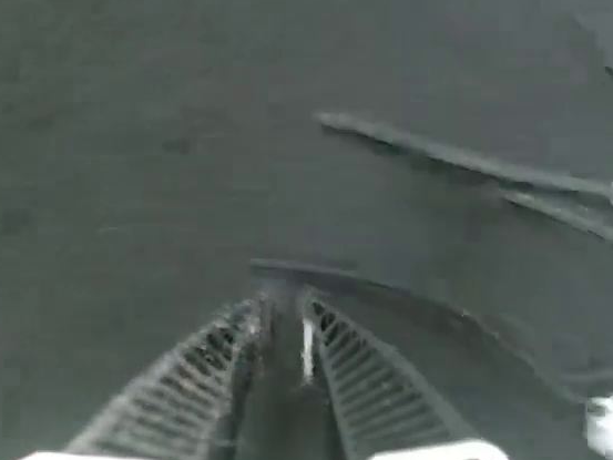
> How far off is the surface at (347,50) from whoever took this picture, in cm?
17.8 cm
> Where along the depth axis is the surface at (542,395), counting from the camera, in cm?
17.5 cm
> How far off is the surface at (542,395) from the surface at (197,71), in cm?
16.0 cm
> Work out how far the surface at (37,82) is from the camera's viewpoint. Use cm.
14.7 cm
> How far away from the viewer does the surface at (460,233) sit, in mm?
178 mm
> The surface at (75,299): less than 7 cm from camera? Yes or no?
no
